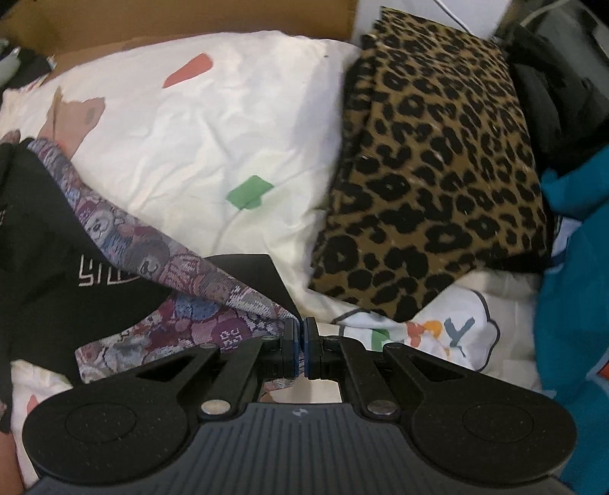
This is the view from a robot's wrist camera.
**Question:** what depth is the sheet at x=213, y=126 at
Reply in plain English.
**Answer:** The sheet at x=213, y=126 sits 27.2 centimetres from the camera.

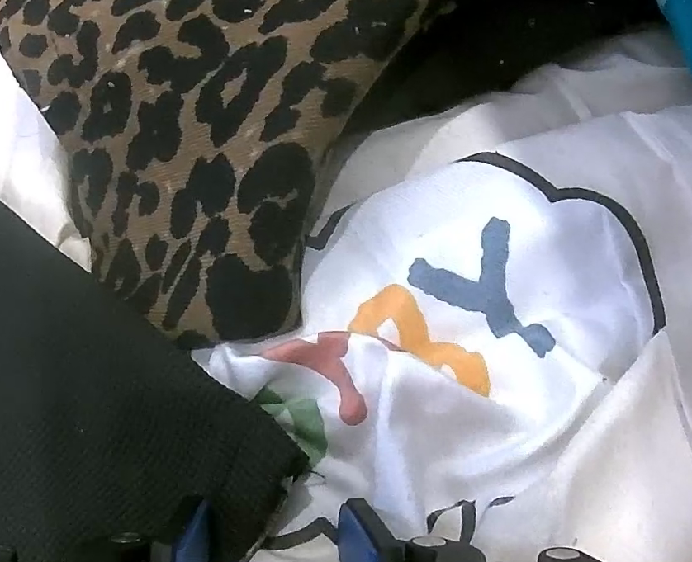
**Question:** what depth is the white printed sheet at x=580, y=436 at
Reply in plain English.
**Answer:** The white printed sheet at x=580, y=436 sits 12.5 centimetres from the camera.

